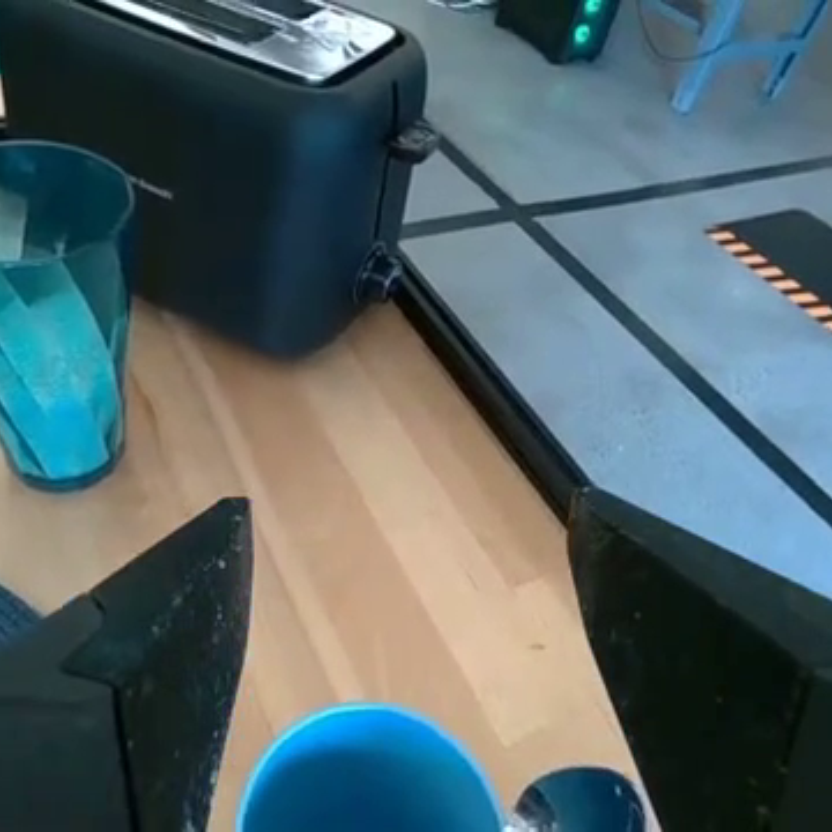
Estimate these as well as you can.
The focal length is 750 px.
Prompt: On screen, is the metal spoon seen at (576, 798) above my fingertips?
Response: No.

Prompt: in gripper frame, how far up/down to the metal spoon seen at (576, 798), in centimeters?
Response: The up/down offset of the metal spoon seen at (576, 798) from the tool axis, in the gripper frame, is 10.3 cm down.

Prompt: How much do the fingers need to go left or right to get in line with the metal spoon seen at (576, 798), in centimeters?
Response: 5.3 cm right to line up with the metal spoon seen at (576, 798).

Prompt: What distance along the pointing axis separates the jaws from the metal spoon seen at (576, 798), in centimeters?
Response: Approximately 4.6 cm.

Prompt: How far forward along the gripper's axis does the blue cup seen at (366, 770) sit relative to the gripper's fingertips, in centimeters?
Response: Something like 9.5 cm.

